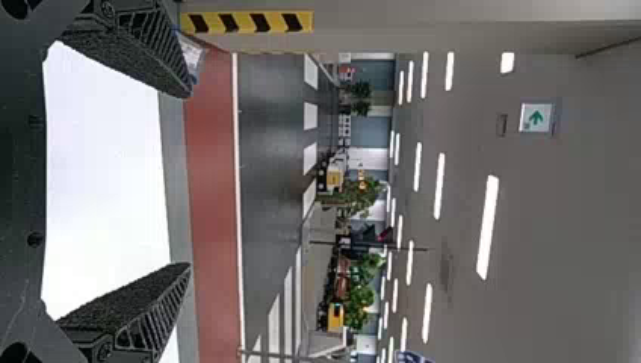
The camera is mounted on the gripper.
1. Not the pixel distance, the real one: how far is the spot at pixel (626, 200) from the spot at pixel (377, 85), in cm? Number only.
1318.8
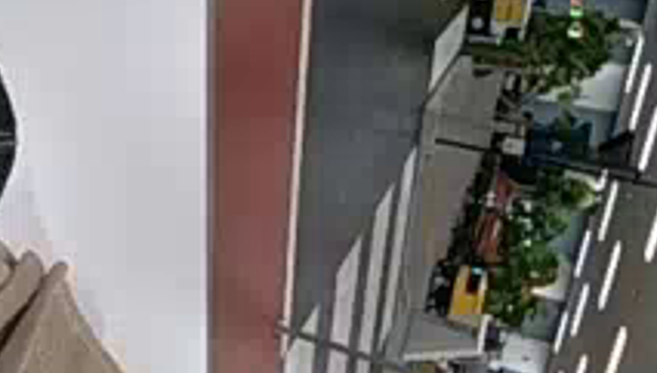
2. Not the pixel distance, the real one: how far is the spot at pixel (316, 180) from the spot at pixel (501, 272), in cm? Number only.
769.6
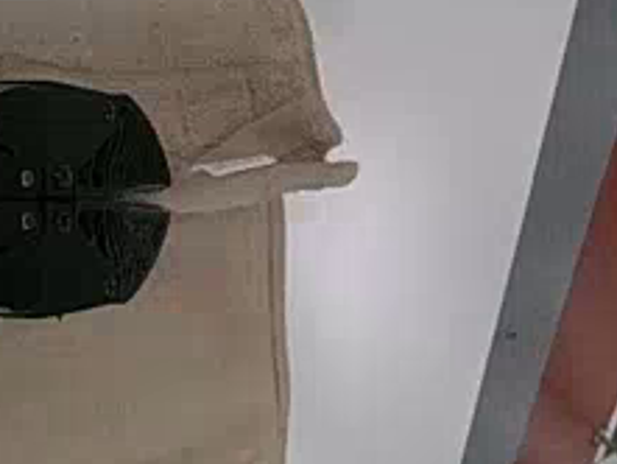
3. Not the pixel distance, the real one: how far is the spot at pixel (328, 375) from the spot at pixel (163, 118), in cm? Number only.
23.7
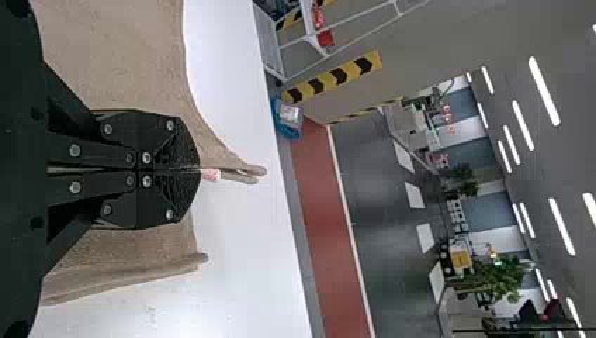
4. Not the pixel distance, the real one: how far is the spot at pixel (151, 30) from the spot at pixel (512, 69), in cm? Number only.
810.0
